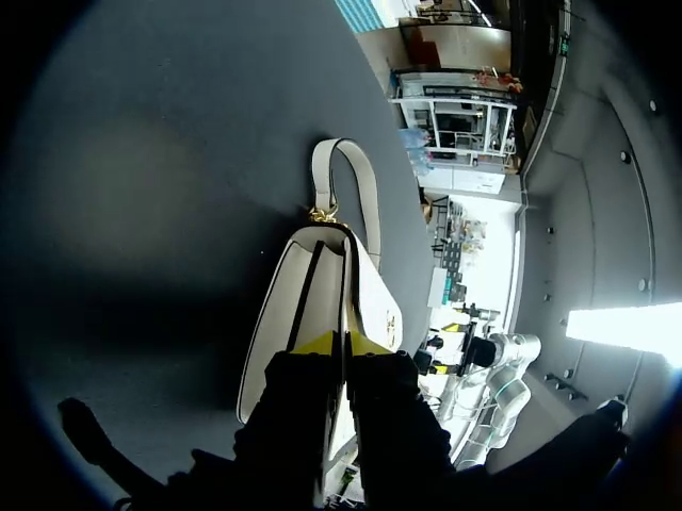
Next: the spot at (228, 193) or the spot at (412, 94), which is closer to the camera?
=> spot at (228, 193)
Next: the spot at (376, 200) or the spot at (254, 113), which is closer to the camera?
=> spot at (254, 113)
Next: the spot at (415, 207) or the spot at (221, 117), which is closer to the camera?
=> spot at (221, 117)
Next: the spot at (402, 169) or the bag near (321, 289), which is closer to the camera?
=> bag near (321, 289)
